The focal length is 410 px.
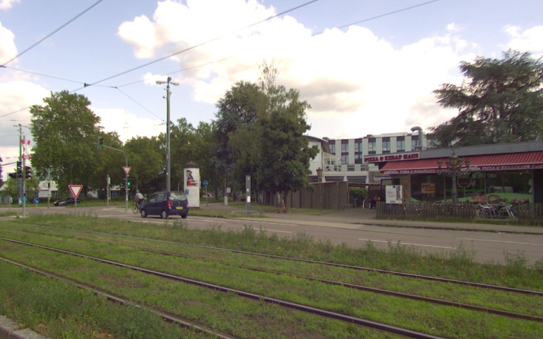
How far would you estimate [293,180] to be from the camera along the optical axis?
104 feet

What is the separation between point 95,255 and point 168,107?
24896mm

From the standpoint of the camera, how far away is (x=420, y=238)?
14403mm

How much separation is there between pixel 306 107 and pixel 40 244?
2698 centimetres

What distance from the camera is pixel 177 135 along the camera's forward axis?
59.1 m

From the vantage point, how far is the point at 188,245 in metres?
11.3

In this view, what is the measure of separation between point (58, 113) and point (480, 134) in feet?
199

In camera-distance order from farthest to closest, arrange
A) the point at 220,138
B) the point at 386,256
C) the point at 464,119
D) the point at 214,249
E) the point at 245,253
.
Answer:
the point at 220,138 → the point at 464,119 → the point at 214,249 → the point at 245,253 → the point at 386,256

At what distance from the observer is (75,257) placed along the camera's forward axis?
30.2 ft

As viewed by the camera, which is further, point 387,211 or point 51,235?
point 387,211

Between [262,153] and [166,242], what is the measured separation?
21.2m

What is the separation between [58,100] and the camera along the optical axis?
66.3 metres

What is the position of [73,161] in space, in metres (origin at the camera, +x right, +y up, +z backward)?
(-30.77, 1.29, -60.88)

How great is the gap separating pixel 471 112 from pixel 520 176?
92.4ft

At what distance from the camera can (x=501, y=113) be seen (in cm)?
5316

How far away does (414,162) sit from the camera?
2728 centimetres

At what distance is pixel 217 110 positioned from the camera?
62.7m

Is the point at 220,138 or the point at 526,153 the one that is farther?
the point at 220,138

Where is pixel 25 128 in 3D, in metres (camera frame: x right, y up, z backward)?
(-35.91, 5.86, -56.62)

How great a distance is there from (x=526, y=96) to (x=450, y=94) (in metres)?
8.13

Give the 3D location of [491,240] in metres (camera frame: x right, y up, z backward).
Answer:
(7.14, -2.28, -13.83)

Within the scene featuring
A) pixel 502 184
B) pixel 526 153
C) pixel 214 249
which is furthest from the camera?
pixel 502 184

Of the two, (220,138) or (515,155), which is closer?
(515,155)
